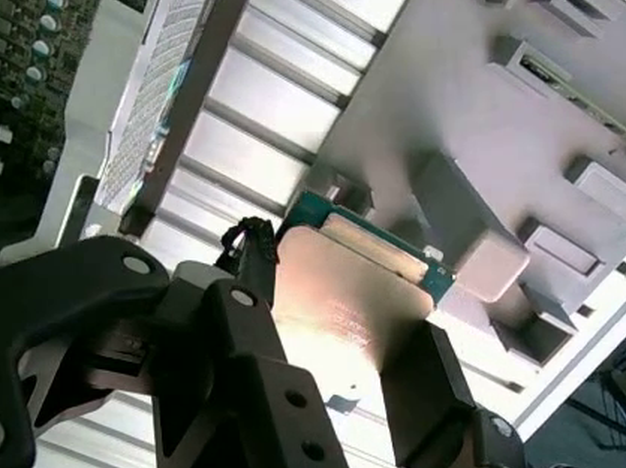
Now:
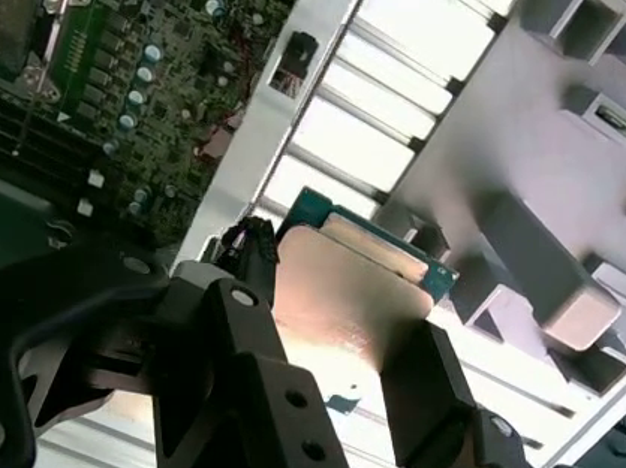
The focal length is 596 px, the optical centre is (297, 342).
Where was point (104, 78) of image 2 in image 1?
[7, 27]
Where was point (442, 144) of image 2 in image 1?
[368, 100]
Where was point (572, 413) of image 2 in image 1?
[521, 388]
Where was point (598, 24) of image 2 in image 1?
out of view
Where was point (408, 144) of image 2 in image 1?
[334, 102]
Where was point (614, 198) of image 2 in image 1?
[551, 157]
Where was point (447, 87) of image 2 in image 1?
[369, 39]
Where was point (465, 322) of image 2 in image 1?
hidden
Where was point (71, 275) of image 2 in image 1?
on the gripper
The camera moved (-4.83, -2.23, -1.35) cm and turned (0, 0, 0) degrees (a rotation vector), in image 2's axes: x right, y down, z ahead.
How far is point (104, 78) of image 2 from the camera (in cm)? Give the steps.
Same point in image 1: (7, 27)
Lens distortion: small
With the camera's turn undone = (7, 27) rotated by (0, 0, 0) degrees = (7, 27)
Shift in x = 7 - 104 = -97 px
Pixels from centre = 7 - 297 = -290 px
Depth = (focal length × move right - pixels from centre × move ahead) / shift = (596 × (-4.83) - (-290) × (-1.35)) / (-97) = (-2878.68 - 391.5) / (-97) = -3270.18 / (-97) = 33.7 cm
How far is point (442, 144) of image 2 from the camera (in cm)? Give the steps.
Same point in image 1: (368, 100)
Lens distortion: small
With the camera's turn undone = (368, 100) rotated by (0, 0, 0) degrees = (368, 100)
Shift in x = 368 - 442 = -74 px
Pixels from centre = 368 - 297 = 71 px
Depth = (focal length × move right - pixels from centre × move ahead) / shift = (596 × (-4.83) - 71 × (-1.35)) / (-74) = (-2878.68 - (-95.85)) / (-74) = -2782.83 / (-74) = 37.6 cm
